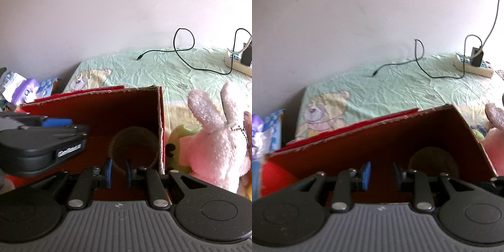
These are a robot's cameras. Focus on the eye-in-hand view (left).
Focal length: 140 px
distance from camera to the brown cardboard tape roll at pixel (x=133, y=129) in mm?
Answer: 218 mm
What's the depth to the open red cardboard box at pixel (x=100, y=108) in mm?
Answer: 225 mm
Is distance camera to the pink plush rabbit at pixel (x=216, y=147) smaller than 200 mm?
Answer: yep
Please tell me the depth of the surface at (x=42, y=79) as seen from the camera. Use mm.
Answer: 665 mm
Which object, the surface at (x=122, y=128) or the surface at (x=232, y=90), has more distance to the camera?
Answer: the surface at (x=122, y=128)
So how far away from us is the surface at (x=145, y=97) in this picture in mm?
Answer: 192 mm
